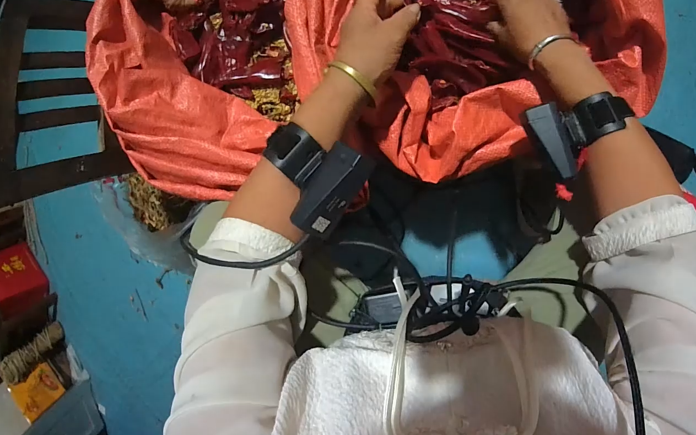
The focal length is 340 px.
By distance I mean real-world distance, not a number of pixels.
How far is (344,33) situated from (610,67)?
9.86 inches

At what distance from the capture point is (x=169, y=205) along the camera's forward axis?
667mm

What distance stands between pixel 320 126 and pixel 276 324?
0.538 feet

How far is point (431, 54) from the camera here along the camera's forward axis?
35.8 centimetres

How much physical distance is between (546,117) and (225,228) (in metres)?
0.279

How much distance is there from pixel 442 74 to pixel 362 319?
0.290m

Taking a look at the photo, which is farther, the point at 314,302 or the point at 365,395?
the point at 314,302

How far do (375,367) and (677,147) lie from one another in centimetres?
92.4

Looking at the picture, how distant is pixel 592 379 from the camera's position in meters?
0.156

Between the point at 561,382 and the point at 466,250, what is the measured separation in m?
0.547

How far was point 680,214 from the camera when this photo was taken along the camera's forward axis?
160 millimetres

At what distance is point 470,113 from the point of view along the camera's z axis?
1.017 feet

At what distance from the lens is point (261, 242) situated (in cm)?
25.7

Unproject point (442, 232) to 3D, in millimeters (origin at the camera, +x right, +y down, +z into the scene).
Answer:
(204, 32, 713)

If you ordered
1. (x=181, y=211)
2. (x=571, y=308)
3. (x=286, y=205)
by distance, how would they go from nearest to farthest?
(x=286, y=205) < (x=571, y=308) < (x=181, y=211)

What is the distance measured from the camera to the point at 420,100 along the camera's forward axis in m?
0.321

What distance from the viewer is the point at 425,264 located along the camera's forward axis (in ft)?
2.370

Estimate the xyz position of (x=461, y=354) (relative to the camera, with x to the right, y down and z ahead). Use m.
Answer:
(0.079, 0.100, 0.222)

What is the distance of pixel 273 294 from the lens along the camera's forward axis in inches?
10.64

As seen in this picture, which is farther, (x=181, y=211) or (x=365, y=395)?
(x=181, y=211)

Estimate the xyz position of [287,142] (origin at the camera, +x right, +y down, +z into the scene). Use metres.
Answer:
(-0.049, -0.058, 0.258)

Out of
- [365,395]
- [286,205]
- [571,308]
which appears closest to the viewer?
[365,395]

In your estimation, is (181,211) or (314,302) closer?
(314,302)
